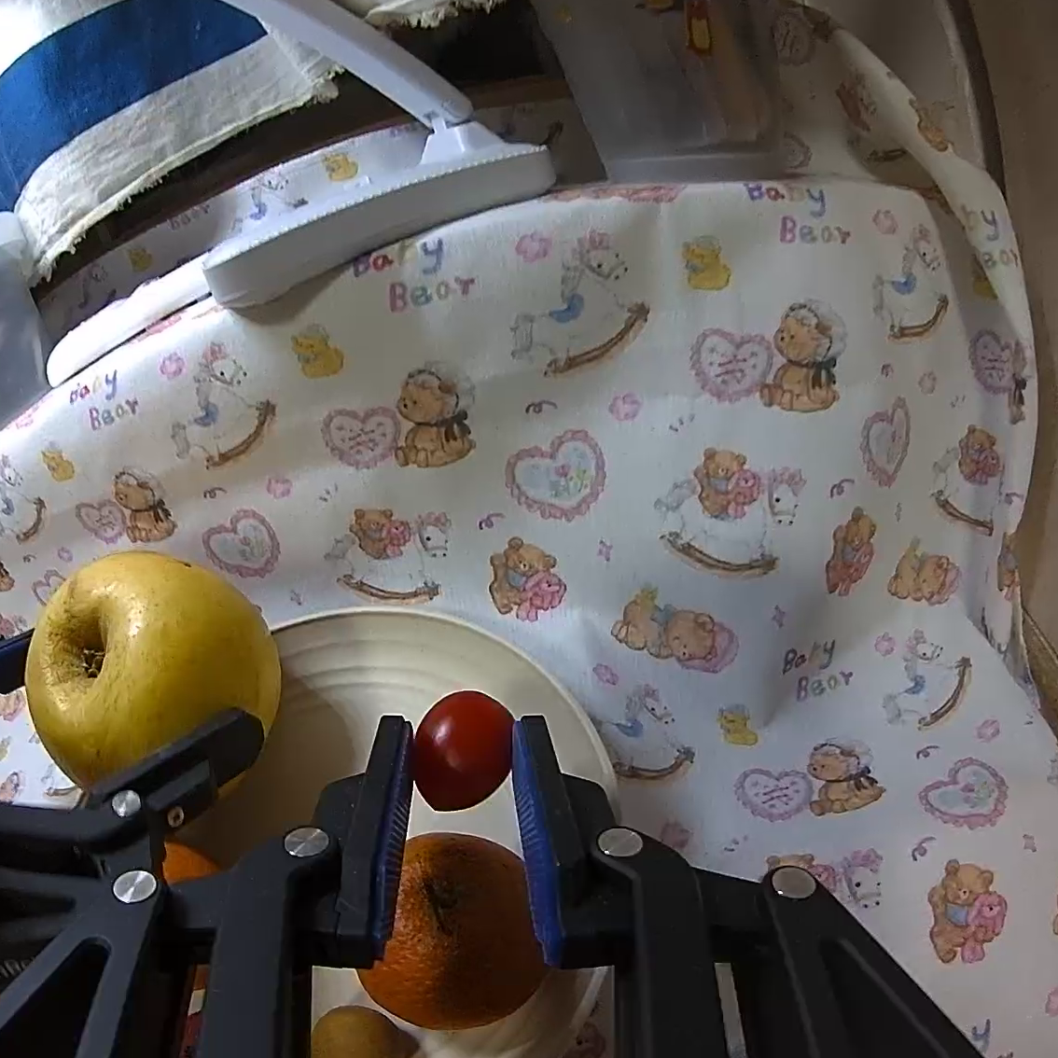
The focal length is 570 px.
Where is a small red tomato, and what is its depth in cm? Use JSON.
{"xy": [462, 767], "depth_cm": 12.0}
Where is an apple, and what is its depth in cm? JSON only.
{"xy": [148, 628], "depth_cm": 13.6}
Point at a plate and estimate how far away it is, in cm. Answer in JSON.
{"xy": [368, 663], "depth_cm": 21.2}
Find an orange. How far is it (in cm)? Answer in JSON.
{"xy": [462, 934], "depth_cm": 10.1}
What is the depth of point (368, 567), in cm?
23.2
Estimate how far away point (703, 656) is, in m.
0.200
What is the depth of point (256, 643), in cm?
15.8
